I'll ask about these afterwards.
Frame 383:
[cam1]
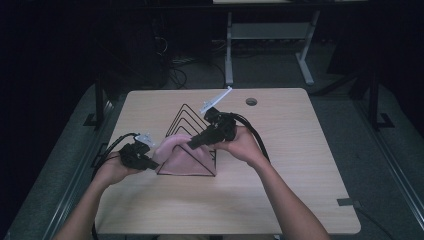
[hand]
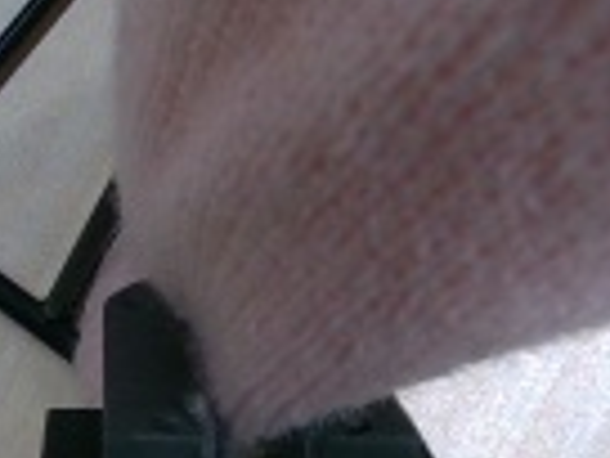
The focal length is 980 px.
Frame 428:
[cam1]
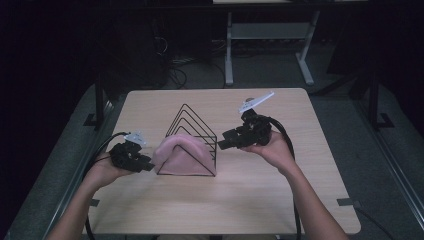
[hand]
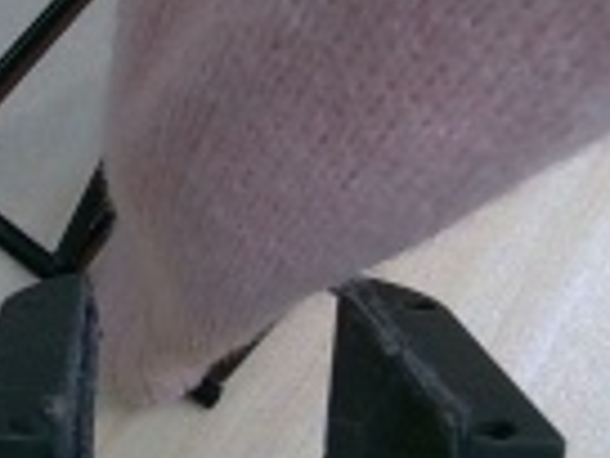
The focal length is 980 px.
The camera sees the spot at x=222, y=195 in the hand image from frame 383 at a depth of 8 cm.
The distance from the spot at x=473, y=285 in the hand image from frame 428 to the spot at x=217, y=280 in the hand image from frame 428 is 10 cm.
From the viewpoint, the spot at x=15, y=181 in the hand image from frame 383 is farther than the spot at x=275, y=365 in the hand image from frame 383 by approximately 7 cm.
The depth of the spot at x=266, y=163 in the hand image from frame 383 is 8 cm.
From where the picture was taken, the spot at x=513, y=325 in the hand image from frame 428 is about 19 cm away.
